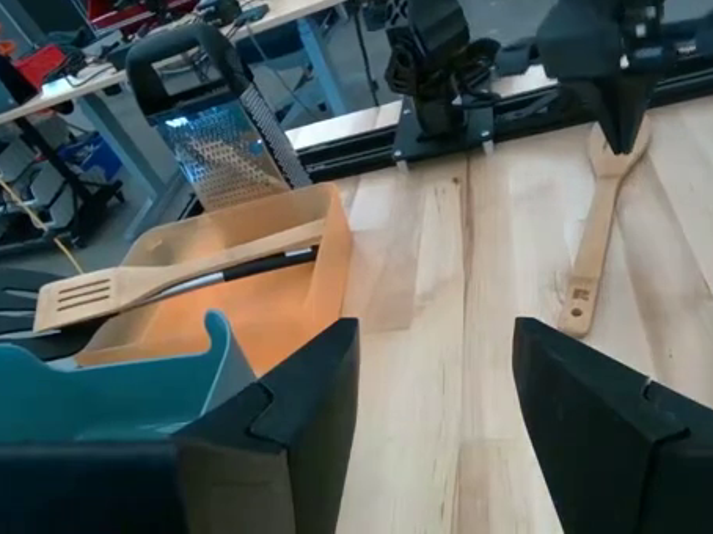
What is the depth gap between the gripper fingertips and the pale wooden spatula at <595, 237>, along the approach direction only? (Unit: cm)
Answer: 32.9
Which way to the pale wooden spatula at <595, 237> from the tool tip, left or right?
Answer: right
